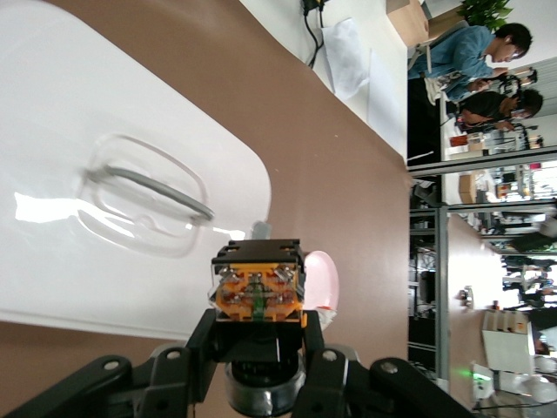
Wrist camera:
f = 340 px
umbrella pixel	Can't see any umbrella.
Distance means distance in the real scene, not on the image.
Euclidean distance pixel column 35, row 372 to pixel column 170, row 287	7.5 inches.
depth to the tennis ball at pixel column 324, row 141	Not in frame.
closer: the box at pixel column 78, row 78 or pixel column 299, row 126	The box at pixel column 78, row 78.
